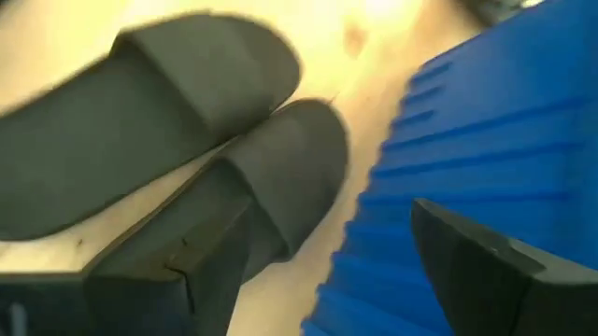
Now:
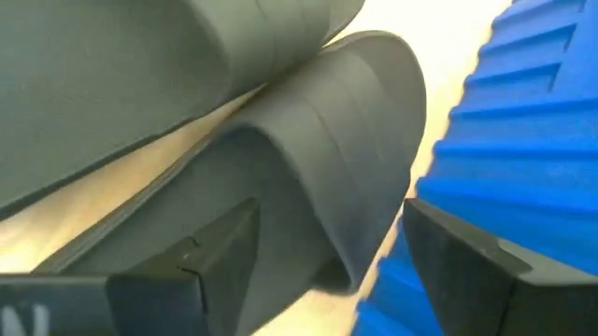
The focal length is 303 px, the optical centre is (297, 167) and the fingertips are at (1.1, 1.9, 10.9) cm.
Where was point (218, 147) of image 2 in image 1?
[207, 174]
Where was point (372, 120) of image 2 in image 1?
[303, 154]
